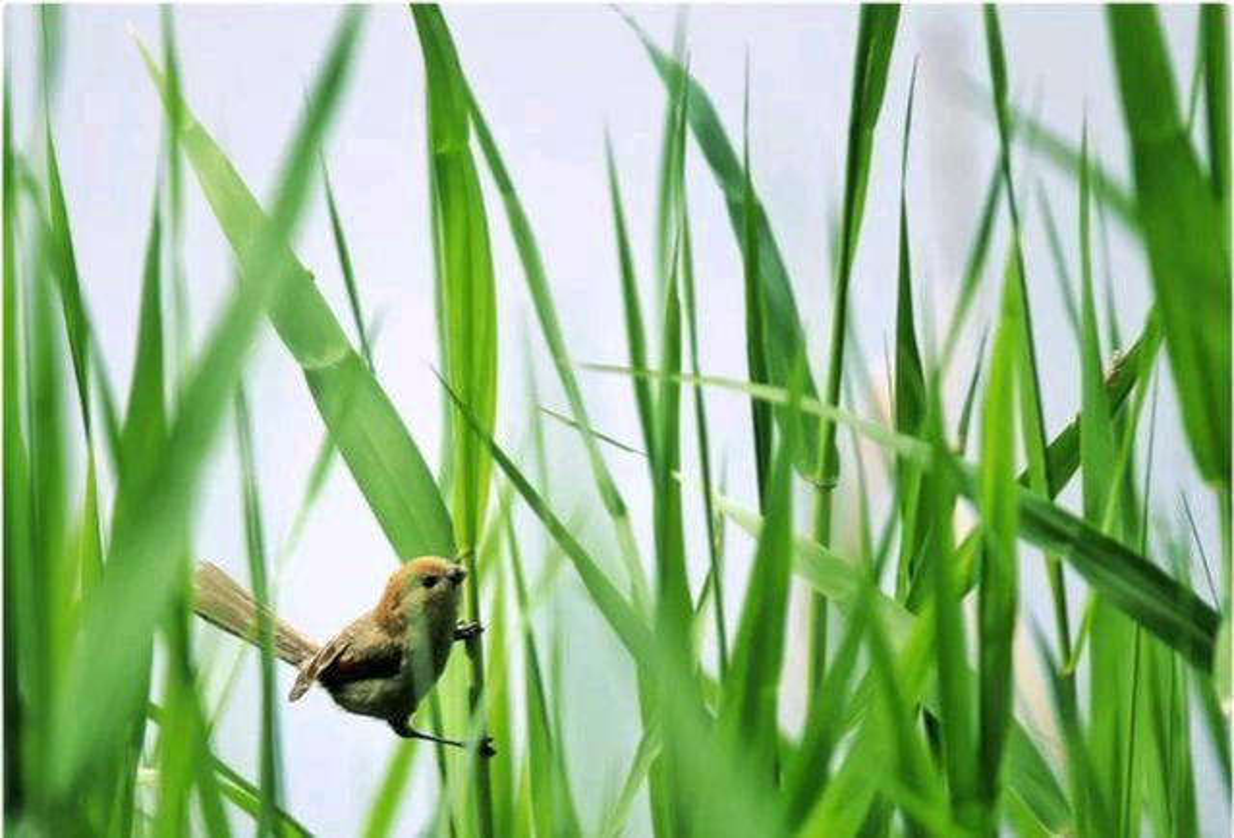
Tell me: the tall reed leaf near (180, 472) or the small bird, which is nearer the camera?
The tall reed leaf
